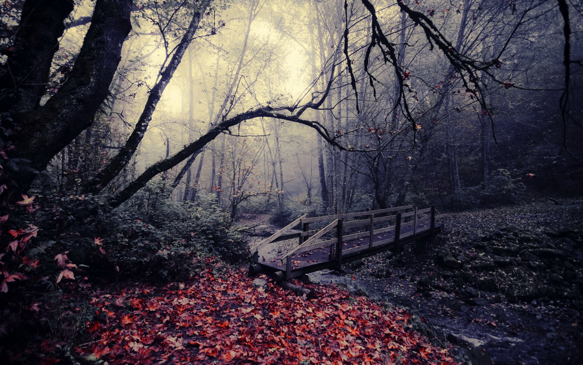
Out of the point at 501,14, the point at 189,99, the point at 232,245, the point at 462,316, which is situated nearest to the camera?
the point at 462,316

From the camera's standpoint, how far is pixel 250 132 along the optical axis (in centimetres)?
2180

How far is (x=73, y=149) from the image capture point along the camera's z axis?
278 inches

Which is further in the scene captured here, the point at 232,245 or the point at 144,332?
the point at 232,245

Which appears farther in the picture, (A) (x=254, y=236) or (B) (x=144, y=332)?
(A) (x=254, y=236)

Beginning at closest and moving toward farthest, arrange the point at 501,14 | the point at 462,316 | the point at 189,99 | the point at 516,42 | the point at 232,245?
the point at 462,316, the point at 232,245, the point at 501,14, the point at 516,42, the point at 189,99

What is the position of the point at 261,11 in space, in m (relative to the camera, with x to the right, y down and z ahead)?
(-2.16, -12.23, 16.81)

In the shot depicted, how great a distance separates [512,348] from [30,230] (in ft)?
29.4

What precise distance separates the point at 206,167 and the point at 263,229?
19.6 m

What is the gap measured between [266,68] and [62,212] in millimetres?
16901

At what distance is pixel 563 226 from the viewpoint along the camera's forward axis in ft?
30.6

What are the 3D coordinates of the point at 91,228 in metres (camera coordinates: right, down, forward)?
(-4.27, 0.98, 5.03)

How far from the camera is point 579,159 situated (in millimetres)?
13016

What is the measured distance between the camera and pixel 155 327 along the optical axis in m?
3.87

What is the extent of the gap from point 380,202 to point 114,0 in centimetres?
1059

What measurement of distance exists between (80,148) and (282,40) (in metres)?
15.7

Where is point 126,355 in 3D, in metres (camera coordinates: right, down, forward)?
(-2.18, 2.28, 3.11)

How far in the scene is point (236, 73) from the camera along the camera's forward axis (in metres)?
14.8

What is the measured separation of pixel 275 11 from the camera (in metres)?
16.9

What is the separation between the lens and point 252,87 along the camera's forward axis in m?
16.2

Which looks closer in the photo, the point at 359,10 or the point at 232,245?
the point at 232,245

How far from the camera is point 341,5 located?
505 inches

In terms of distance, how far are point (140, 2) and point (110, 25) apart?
7138mm
